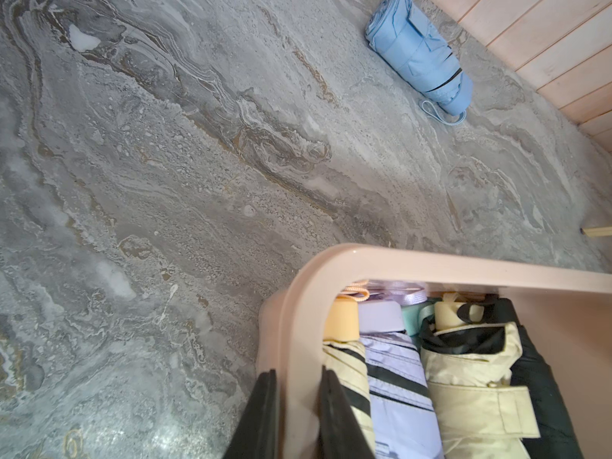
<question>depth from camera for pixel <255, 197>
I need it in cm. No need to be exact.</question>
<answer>approximately 23 centimeters</answer>
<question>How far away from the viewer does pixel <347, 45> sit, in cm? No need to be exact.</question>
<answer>approximately 31 centimeters</answer>
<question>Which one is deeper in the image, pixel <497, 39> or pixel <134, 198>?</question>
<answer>pixel <497, 39></answer>
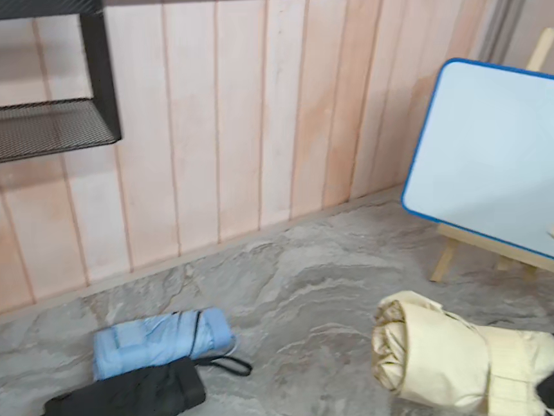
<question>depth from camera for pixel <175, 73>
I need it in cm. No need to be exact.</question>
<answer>approximately 54 centimeters</answer>
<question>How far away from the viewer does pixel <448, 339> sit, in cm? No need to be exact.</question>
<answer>approximately 32 centimeters</answer>
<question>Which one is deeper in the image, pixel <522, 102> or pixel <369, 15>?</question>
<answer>pixel <369, 15></answer>
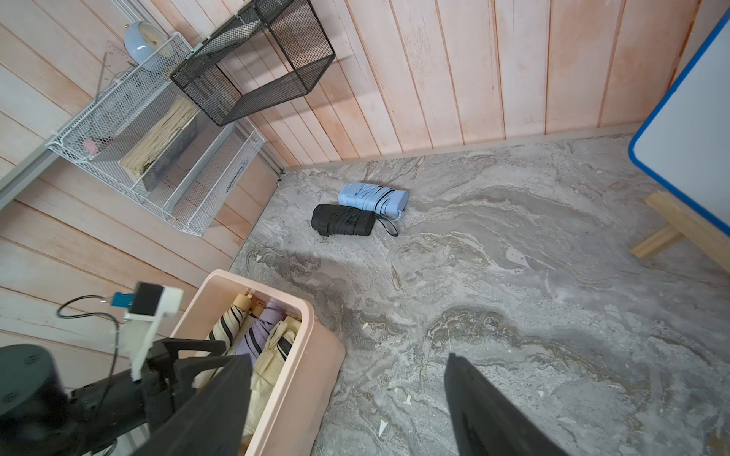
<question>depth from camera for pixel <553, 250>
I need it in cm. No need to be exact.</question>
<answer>approximately 36 centimeters</answer>
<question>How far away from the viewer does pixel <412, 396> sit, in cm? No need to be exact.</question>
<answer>approximately 35 centimeters</answer>
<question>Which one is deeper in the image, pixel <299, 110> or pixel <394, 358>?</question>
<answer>pixel <299, 110></answer>
